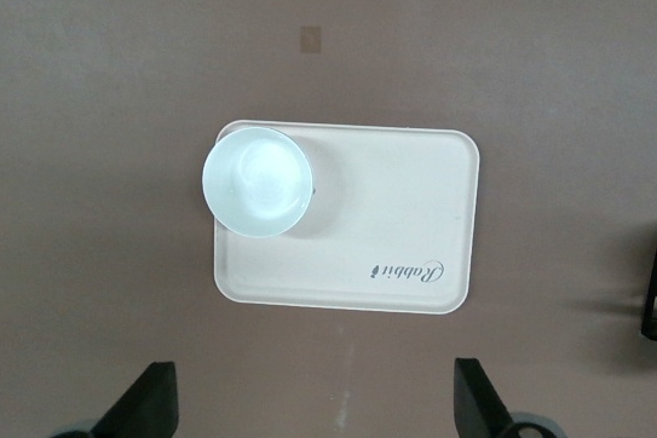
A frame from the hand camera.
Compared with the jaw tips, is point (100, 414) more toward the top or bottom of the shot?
Bottom.
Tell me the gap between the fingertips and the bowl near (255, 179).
399 mm.
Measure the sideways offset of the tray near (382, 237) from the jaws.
52 mm to the right.
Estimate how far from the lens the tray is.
563 mm.
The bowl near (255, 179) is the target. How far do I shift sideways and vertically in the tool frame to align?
96 mm to the left; 43 mm up.
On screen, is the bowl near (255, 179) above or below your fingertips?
Above.
